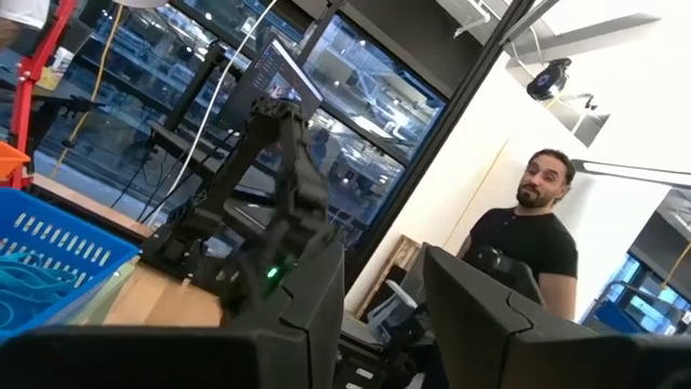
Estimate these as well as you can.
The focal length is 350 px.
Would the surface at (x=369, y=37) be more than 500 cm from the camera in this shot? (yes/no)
no
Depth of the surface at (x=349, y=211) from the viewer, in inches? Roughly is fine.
~133 in
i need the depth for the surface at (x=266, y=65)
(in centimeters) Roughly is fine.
~114 cm
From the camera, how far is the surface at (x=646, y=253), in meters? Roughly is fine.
~3.40 m
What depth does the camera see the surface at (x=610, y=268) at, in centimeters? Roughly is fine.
~249 cm
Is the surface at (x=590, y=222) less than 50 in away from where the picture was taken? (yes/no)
no
